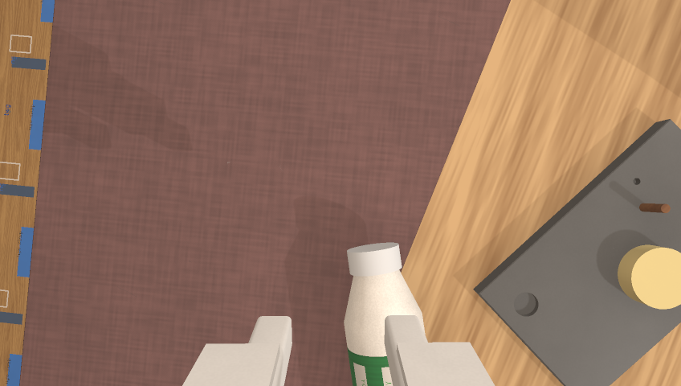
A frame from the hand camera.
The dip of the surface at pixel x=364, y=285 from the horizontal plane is 36°.
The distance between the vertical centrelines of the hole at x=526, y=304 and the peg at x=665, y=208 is 0.09m.
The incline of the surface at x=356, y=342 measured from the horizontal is 47°.
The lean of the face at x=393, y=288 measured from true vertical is 53°.
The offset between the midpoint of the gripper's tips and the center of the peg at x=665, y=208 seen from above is 0.18m.
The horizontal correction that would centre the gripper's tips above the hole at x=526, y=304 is 0.11m.
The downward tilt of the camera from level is 87°.
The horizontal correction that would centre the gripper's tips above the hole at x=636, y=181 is 0.18m.
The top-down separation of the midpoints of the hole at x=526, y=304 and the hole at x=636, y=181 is 0.10m.
